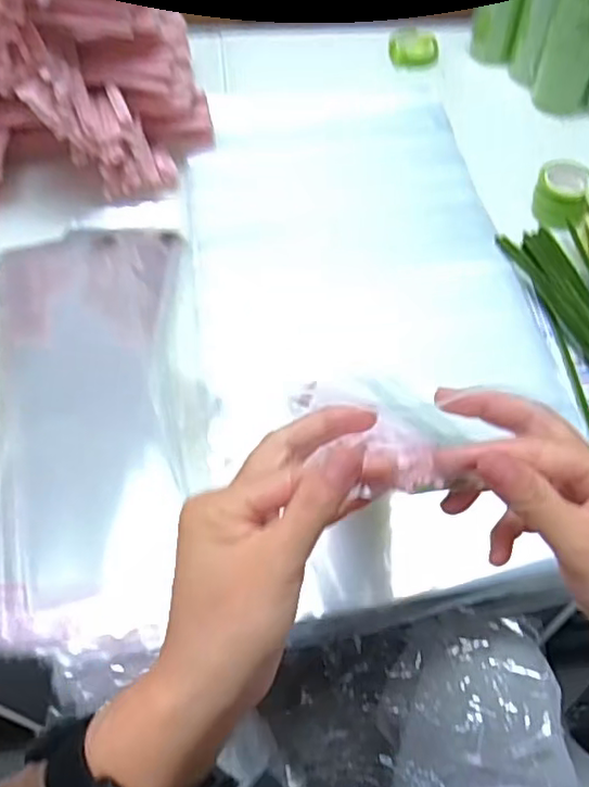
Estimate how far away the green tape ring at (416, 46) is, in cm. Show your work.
Opposite edges: (387, 49), (439, 49)
Actual span ≈ 6.6 cm
Apparent span = 439 - 387 = 52 px
Focal length ≈ 670 px
Depth = focal length * actual span / apparent span = 670 * 6.6 / 52 = 85.0 cm
